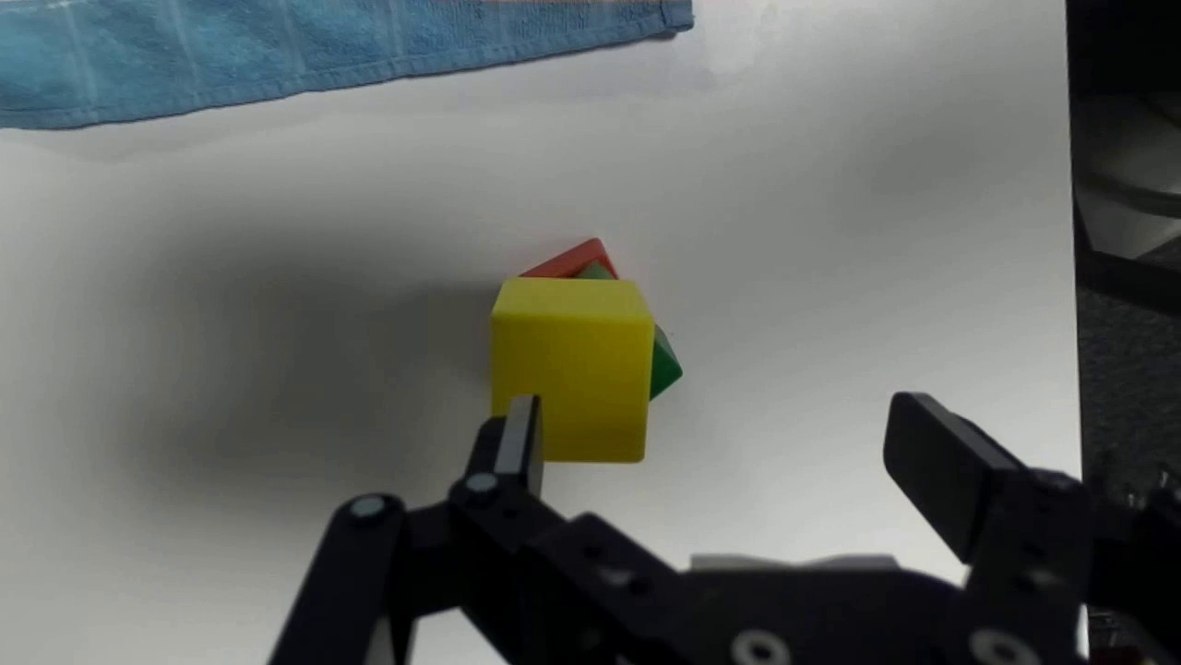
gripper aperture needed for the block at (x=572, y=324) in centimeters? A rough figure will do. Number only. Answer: 5
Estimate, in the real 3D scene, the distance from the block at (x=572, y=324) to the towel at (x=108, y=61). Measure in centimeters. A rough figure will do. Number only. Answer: 28
